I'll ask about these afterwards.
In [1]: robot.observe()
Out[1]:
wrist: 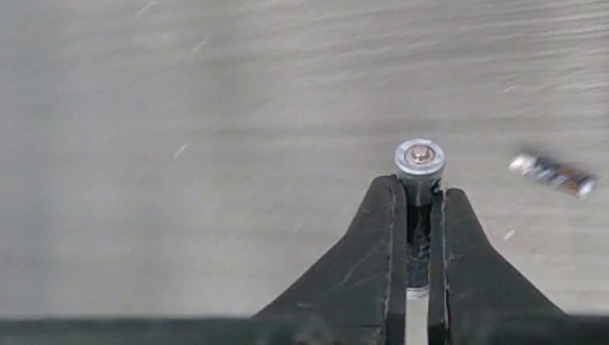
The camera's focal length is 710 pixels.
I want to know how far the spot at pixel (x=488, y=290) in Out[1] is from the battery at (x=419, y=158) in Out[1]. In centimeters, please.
approx. 4.0 cm
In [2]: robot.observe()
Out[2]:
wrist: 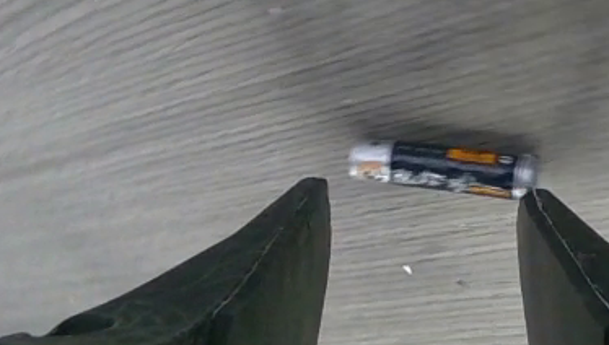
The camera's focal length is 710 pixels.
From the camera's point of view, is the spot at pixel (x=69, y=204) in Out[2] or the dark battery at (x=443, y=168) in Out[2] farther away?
the spot at pixel (x=69, y=204) in Out[2]
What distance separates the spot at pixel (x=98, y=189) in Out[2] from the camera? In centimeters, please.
approx. 22.2 cm
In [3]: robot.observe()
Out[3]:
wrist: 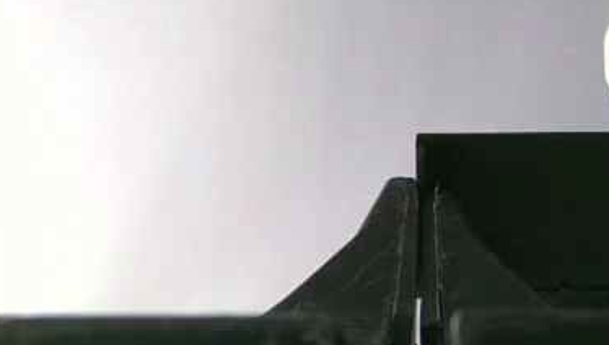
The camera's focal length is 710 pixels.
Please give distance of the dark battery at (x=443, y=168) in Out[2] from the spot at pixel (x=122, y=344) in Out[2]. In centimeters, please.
approx. 9.9 cm
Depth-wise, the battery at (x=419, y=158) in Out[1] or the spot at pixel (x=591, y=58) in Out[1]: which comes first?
the battery at (x=419, y=158) in Out[1]
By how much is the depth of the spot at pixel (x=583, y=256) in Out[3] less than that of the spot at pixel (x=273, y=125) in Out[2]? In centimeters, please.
4.2 cm
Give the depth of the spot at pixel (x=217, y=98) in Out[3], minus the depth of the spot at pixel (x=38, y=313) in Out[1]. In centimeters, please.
13.7 cm
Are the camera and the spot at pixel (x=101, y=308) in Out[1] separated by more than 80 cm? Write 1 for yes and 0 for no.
0
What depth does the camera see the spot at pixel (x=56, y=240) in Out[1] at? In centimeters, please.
approx. 59.2 cm
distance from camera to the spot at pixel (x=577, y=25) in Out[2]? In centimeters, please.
approx. 12.6 cm
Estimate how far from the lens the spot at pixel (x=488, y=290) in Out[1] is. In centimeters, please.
approx. 8.8 cm
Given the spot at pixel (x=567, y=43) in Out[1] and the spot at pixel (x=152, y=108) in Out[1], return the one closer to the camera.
the spot at pixel (x=567, y=43) in Out[1]
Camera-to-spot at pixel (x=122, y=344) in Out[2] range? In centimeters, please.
approx. 7.1 cm
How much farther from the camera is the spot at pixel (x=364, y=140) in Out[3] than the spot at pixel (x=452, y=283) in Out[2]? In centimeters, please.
52.8 cm
